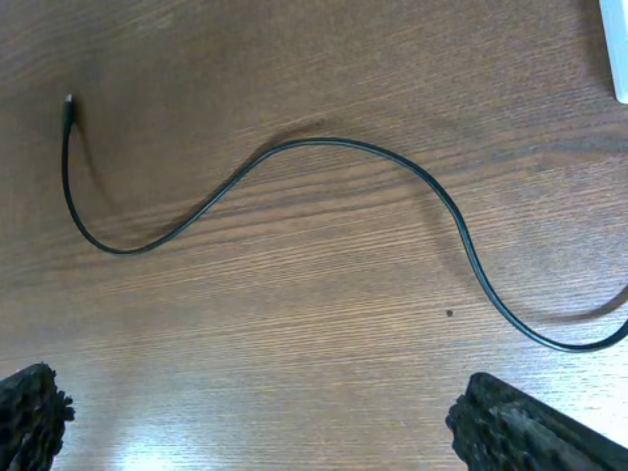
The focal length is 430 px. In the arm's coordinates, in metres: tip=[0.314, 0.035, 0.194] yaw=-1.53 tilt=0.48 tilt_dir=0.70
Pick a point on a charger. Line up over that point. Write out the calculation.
Charger: at (305, 141)
Where the gripper would land: (356, 270)
Error right in the image ≈ -0.034 m
Error up in the image ≈ 0.087 m
Image right, in the arm's axes = (cos(yaw), sin(yaw)) = (cos(-1.53), sin(-1.53)) = (0.041, -0.999)
Image up, in the arm's axes = (-sin(yaw), cos(yaw)) = (0.999, 0.041)
Move = error right × image right + error up × image up = -0.034 × (0.041, -0.999) + 0.087 × (0.999, 0.041) = (0.086, 0.038) m
Goal = tip + move = (0.314, 0.035) + (0.086, 0.038) = (0.400, 0.073) m
Length of the move = √(0.086² + 0.038²) = 0.094 m
Lined up before moving (within 0.02 m)? 0.094 ≥ 0.02, so no
